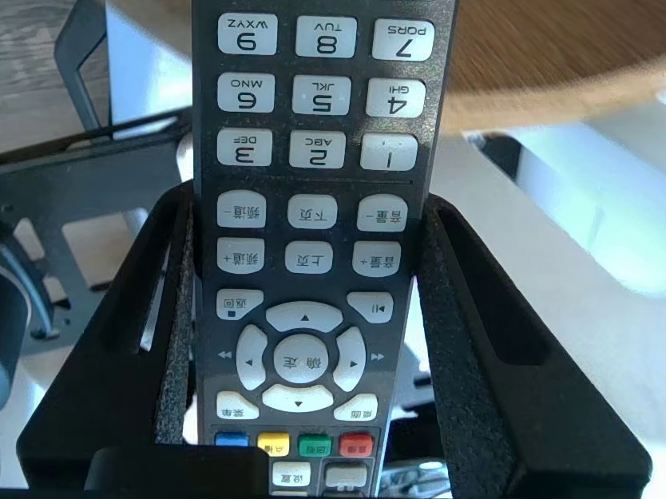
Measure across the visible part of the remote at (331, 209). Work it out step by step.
Physical span: about 5.1 cm
Edge pixels: (196, 209), (422, 209)
Apparent span = 422 - 196 = 226 px
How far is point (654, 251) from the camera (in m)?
0.255
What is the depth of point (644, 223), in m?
0.255
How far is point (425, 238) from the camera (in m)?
0.118
